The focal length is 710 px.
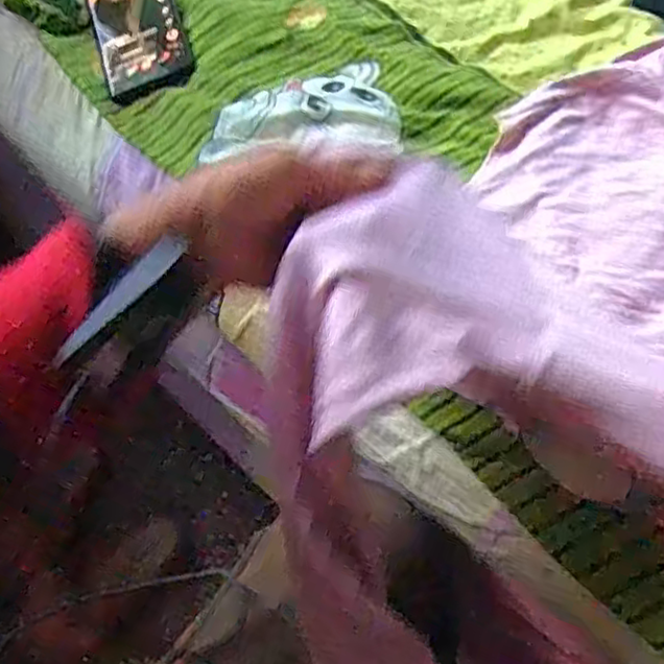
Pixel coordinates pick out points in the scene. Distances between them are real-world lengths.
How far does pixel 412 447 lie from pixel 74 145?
15.17 inches

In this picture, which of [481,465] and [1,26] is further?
[1,26]

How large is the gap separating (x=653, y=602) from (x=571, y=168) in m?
0.277

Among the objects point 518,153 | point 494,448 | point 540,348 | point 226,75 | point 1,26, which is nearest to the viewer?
point 540,348

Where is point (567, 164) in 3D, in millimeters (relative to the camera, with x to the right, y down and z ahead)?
(161, -115, 494)

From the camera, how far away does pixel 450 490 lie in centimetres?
45.3

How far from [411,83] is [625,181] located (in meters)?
0.177

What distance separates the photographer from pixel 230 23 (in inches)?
23.23

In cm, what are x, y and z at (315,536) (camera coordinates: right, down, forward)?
(-1.0, 11.9, 41.2)

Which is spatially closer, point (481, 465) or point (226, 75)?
point (481, 465)

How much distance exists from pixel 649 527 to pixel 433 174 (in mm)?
226

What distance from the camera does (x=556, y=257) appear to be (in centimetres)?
45.1

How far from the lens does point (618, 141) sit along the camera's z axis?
0.504 m

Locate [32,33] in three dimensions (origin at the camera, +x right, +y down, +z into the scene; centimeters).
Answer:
(-26.6, -26.5, 61.7)

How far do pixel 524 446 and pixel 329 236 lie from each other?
0.182 meters

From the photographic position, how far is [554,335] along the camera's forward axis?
31.4cm

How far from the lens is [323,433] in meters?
0.310

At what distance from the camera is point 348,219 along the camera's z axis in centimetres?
34.5

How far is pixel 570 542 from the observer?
0.409m

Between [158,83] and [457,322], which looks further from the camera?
[158,83]

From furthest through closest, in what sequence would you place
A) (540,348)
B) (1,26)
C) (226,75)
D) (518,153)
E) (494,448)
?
1. (1,26)
2. (226,75)
3. (518,153)
4. (494,448)
5. (540,348)

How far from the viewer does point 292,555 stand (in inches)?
16.03

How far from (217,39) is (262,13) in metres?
0.047
